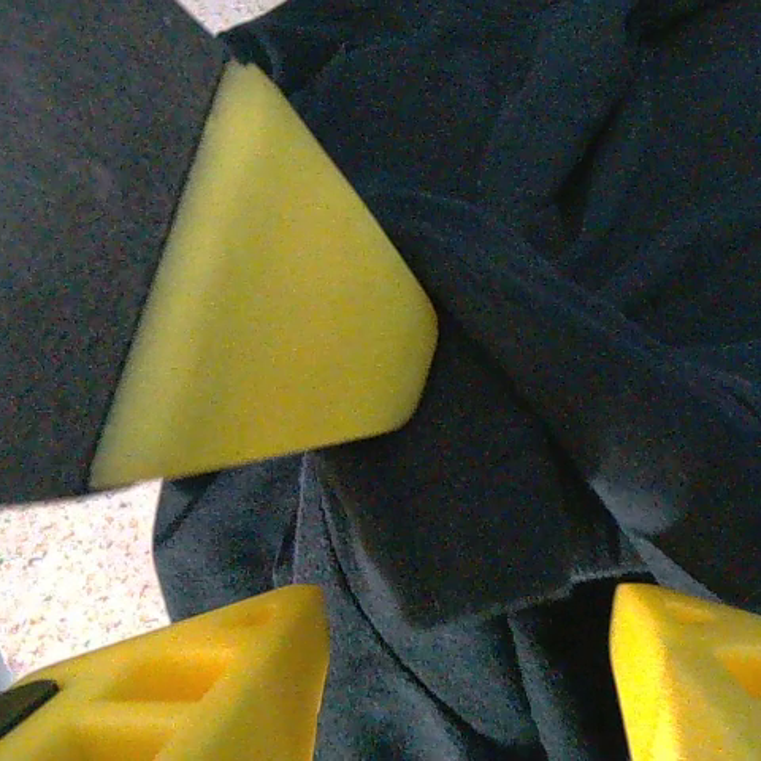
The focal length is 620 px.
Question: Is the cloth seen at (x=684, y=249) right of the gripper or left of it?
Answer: right

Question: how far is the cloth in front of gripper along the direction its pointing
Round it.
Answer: 14 centimetres

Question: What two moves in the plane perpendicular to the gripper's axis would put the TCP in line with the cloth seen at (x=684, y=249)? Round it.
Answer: right: 7 centimetres and up: 2 centimetres

